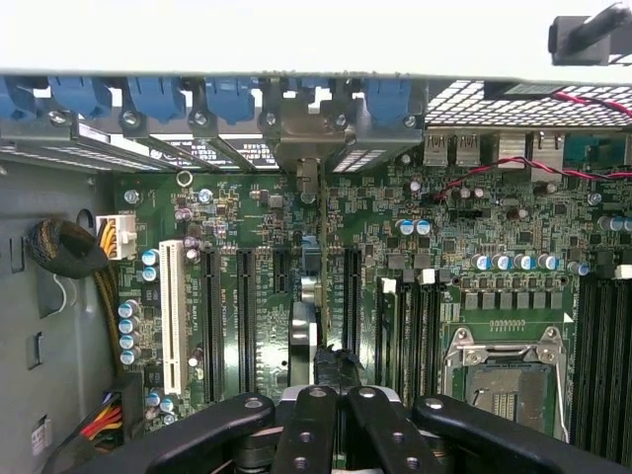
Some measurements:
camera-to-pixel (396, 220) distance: 227mm
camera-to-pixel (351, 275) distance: 225mm
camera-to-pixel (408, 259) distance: 229mm
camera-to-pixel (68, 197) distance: 189mm
